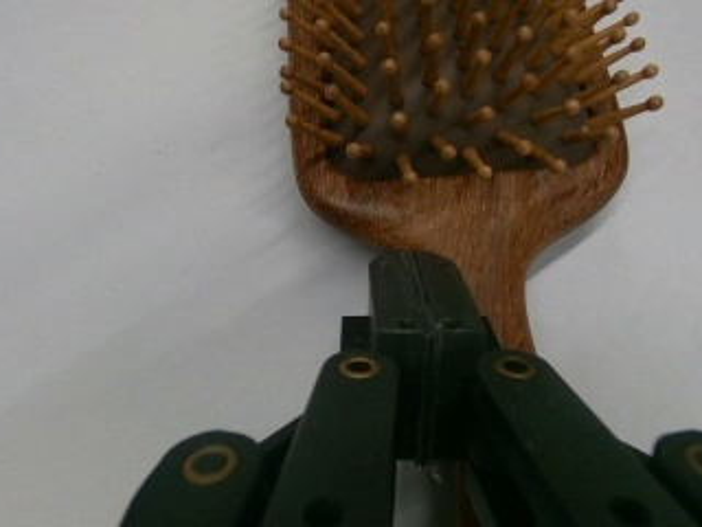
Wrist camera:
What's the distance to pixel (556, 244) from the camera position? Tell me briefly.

Maybe 4.7 inches.

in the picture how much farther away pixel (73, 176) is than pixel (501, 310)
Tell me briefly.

It's 1.7 inches farther away.

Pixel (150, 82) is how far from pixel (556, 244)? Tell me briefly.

I'd say 4.9 inches.

